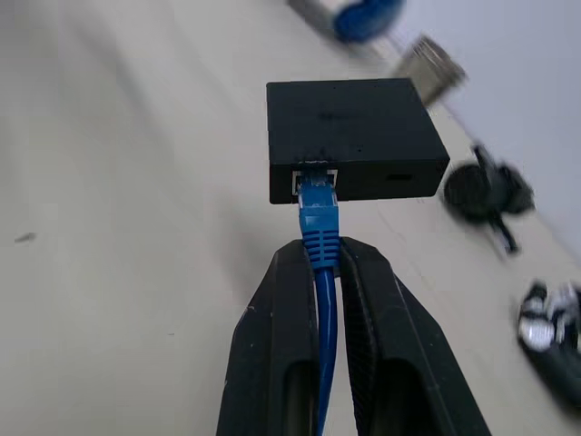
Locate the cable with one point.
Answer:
[320,237]

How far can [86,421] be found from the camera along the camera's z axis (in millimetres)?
108

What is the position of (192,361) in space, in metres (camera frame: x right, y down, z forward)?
(-0.036, 0.055, 0.136)

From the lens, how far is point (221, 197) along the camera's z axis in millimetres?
194

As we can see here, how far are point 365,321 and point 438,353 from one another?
0.013 meters

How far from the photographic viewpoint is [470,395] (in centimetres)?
5.7

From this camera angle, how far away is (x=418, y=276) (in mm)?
254

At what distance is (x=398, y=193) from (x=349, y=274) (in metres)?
0.048

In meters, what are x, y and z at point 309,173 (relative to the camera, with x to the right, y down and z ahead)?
(0.007, -0.013, 0.109)

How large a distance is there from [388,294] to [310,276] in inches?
0.66

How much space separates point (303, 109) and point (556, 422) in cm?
27.3

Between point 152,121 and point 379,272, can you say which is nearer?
point 379,272

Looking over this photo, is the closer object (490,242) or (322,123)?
(322,123)

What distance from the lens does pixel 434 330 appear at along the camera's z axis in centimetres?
6.5

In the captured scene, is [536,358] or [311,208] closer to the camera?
[311,208]

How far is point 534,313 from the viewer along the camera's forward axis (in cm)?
27.8

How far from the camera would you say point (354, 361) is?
7.2 centimetres

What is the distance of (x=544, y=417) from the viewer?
235 millimetres
